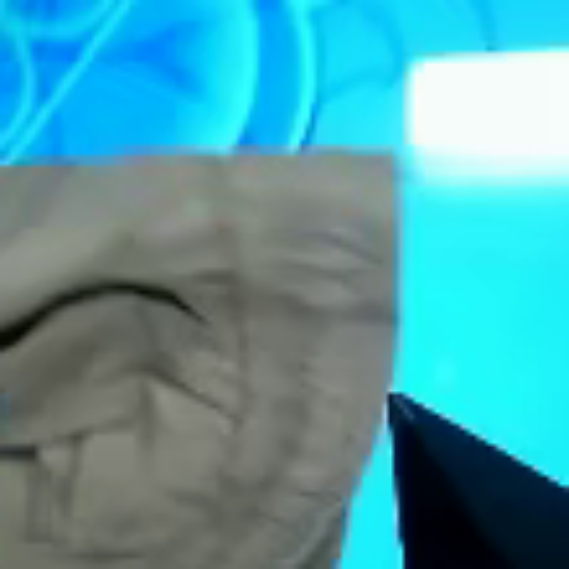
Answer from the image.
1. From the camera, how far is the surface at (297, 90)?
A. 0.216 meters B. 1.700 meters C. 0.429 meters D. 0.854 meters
C
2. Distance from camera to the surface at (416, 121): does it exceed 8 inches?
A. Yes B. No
A
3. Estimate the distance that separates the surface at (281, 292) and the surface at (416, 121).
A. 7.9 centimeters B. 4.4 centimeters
A
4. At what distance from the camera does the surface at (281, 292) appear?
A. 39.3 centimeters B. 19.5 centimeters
A
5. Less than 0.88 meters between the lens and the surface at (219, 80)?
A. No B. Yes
B
